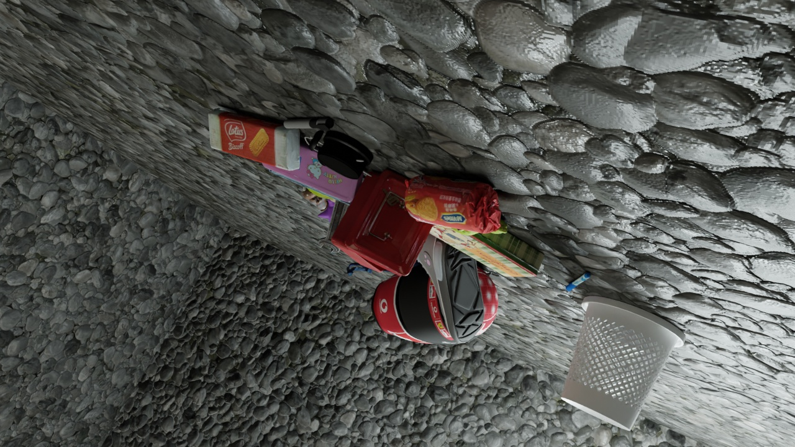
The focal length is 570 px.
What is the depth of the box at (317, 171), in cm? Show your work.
Edge pixels: (264, 164), (351, 201)
Real size across the view: about 18.2 cm
Size in the image = sqrt((351 - 264)^2 + (201 - 164)^2) = 95 px
Depth = focal length * real size / size in the image = 570 * 18.2 / 95 = 109.2 cm
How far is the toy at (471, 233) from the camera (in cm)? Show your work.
Edge pixels: (454, 231), (505, 219)
Real size across the view: about 8.4 cm
Size in the image = sqrt((505 - 454)^2 + (231 - 219)^2) = 52 px
Depth = focal length * real size / size in the image = 570 * 8.4 / 52 = 92.1 cm
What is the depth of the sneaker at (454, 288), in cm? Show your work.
Edge pixels: (430, 234), (474, 337)
Real size across the view: about 23.0 cm
Size in the image = sqrt((474 - 430)^2 + (337 - 234)^2) = 112 px
Depth = focal length * real size / size in the image = 570 * 23.0 / 112 = 117.1 cm
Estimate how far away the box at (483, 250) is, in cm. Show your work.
Edge pixels: (437, 225), (526, 276)
Real size across the view: about 18.5 cm
Size in the image = sqrt((526 - 437)^2 + (276 - 225)^2) = 103 px
Depth = focal length * real size / size in the image = 570 * 18.5 / 103 = 102.4 cm
